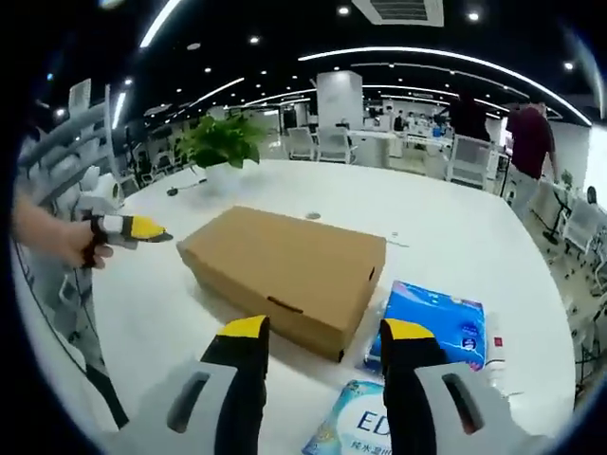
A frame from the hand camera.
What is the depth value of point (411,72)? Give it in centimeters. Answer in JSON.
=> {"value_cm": 368.9}
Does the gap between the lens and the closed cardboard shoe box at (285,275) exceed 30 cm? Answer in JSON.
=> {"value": false}
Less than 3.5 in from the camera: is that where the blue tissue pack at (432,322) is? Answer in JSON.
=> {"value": false}
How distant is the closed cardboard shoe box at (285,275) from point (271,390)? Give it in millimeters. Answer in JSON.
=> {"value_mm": 142}
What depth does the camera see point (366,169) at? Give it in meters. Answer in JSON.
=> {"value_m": 0.939}
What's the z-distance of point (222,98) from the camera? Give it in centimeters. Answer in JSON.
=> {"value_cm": 478.2}
